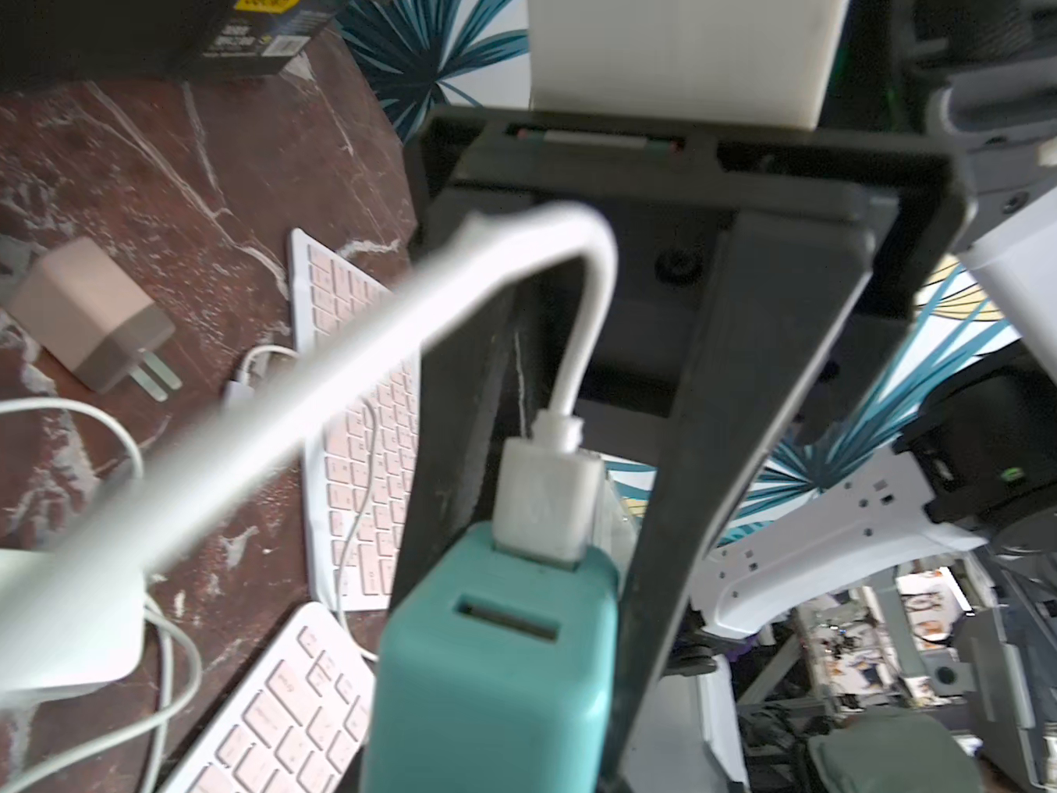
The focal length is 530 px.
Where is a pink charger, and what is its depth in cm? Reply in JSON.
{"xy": [91, 314], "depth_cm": 20.0}
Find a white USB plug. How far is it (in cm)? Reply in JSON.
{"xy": [541, 501], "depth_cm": 7.7}
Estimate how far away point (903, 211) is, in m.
0.09
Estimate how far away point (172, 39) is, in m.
0.27
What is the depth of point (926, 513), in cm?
32.3
